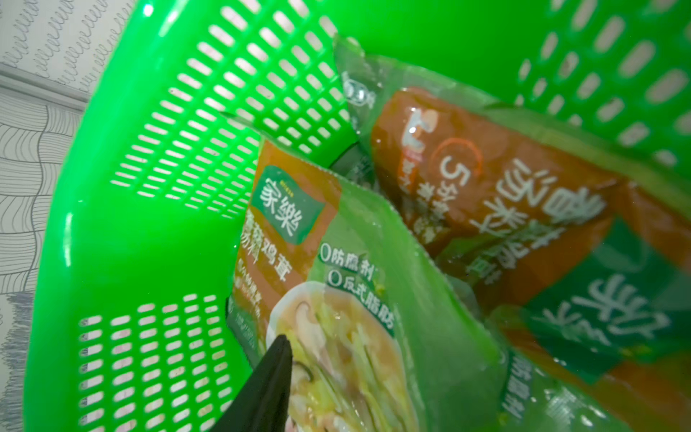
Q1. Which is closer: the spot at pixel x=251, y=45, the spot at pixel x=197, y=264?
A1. The spot at pixel x=251, y=45.

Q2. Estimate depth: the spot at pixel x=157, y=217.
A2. 151 mm from the camera.

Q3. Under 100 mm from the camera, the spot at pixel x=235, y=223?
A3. no

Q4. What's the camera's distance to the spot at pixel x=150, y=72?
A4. Looks like 94 mm.

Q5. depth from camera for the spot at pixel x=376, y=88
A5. The depth is 92 mm.

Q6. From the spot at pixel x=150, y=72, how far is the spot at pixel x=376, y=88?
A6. ~88 mm

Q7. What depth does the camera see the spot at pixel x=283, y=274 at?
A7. Close to 98 mm.

